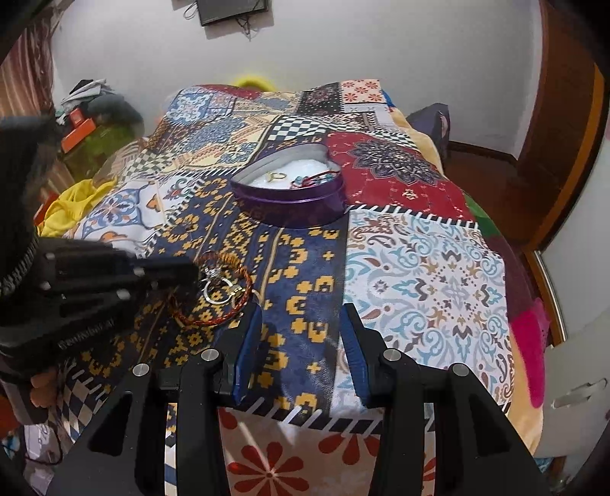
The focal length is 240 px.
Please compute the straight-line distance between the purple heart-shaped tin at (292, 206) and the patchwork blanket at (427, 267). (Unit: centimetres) 10.3 centimetres.
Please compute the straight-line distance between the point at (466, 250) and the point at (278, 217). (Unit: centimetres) 14.4 centimetres.
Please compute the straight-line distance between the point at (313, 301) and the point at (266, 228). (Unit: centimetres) 8.1 centimetres.
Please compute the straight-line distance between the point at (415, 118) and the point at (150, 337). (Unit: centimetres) 153.1 centimetres.
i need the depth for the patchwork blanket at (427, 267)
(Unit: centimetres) 13.5 centimetres.
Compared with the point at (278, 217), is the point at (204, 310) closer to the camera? Yep.
